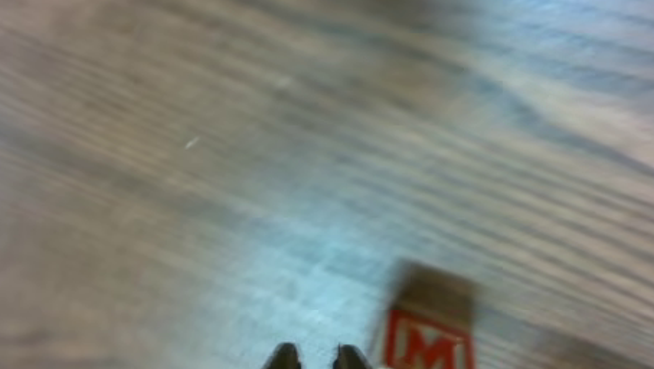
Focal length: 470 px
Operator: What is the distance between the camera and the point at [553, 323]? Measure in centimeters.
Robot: approximately 15.2 cm
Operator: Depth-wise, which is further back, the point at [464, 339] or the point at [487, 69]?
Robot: the point at [464, 339]
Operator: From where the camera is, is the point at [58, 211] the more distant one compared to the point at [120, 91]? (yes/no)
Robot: yes
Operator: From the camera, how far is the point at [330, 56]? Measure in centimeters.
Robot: approximately 13.4 cm
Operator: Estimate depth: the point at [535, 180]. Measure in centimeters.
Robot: approximately 13.6 cm
